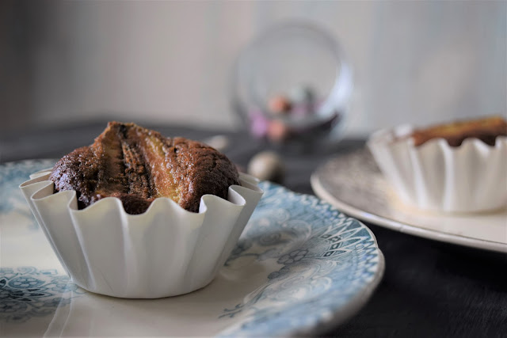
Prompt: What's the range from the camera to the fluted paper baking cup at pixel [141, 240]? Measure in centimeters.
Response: 27.6

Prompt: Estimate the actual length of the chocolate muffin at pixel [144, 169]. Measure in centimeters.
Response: 7.2

